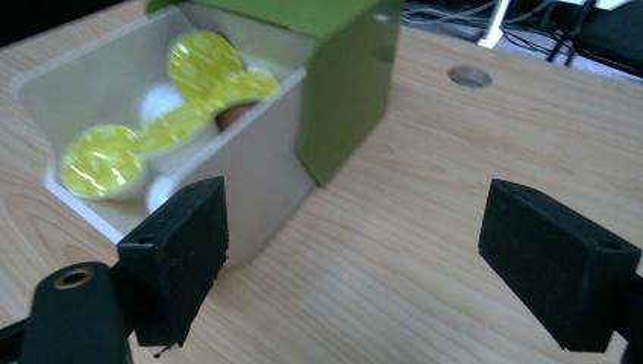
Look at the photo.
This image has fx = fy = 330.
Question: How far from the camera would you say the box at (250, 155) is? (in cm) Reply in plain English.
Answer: The depth of the box at (250, 155) is 17.5 centimeters.

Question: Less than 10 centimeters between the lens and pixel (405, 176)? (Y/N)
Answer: N

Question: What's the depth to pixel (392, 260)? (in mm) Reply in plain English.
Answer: Pixel (392, 260) appears at a camera distance of 232 millimeters.

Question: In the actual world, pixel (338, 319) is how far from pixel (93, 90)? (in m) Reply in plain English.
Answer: In the real scene, pixel (338, 319) and pixel (93, 90) are separated by 0.219 meters, point to point.

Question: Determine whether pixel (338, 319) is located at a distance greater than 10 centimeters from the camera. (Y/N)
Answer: Y

